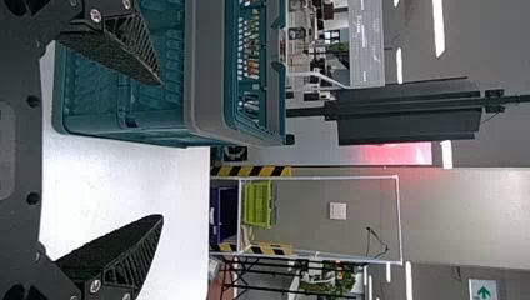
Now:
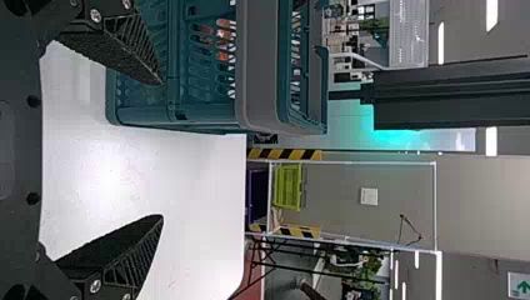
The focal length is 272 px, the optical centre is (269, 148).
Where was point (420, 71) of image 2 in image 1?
[378, 90]
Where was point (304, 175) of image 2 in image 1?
[274, 191]
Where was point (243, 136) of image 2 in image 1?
[206, 149]
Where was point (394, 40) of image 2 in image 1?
[354, 61]
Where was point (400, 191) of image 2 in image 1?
[367, 205]
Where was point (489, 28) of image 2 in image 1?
[438, 54]
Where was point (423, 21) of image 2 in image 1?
[378, 45]
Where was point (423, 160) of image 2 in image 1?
[385, 174]
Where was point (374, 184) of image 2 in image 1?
[342, 199]
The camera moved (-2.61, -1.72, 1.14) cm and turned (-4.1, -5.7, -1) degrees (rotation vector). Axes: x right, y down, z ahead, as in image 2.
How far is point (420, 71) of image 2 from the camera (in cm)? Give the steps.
In image 1: (378, 90)
Lens distortion: small
With the camera's turn undone = (378, 90) rotated by (4.1, 5.7, 1) degrees = (414, 68)
Disparity in x = 414 − 420 = -6 px, too small to triangulate
Depth ≈ 141.4 cm
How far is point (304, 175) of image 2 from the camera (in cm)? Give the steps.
In image 1: (274, 191)
Lens distortion: small
With the camera's turn undone = (274, 191) rotated by (4.1, 5.7, 1) degrees = (300, 172)
Disparity in x = 300 − 304 = -4 px, too small to triangulate
Depth ≈ 218.6 cm
